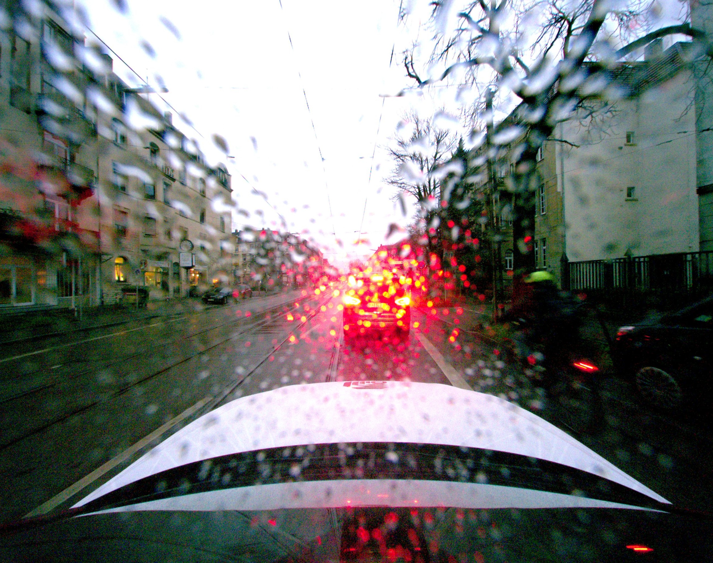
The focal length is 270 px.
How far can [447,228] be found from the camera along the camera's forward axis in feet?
72.8

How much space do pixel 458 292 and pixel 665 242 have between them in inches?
513

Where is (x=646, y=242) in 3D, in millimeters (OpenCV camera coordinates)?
(19648, -2580, 18371)

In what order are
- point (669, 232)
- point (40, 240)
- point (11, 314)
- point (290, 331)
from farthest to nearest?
1. point (669, 232)
2. point (40, 240)
3. point (11, 314)
4. point (290, 331)

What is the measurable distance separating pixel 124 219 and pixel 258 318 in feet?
59.3

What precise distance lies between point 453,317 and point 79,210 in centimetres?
2381

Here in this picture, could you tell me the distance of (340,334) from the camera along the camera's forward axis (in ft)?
22.3

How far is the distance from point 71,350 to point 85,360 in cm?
177

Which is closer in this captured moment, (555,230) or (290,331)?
(290,331)

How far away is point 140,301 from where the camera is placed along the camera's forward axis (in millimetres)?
17899

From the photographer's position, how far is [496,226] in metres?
8.17

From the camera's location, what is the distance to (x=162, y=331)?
9105 millimetres

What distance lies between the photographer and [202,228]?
3189 cm

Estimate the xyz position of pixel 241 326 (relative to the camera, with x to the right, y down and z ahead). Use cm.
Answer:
(-426, 165, 950)

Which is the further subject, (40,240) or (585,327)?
(40,240)

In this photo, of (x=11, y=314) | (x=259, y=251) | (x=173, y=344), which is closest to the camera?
(x=173, y=344)

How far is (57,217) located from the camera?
53.1 feet

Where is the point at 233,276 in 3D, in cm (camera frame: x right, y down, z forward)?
(-1526, -35, 3192)

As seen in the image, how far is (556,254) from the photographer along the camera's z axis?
61.7ft

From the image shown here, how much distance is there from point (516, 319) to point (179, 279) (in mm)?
31856

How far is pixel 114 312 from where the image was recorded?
49.7 ft

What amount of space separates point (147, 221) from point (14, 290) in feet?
32.4

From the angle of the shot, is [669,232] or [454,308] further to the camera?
[669,232]
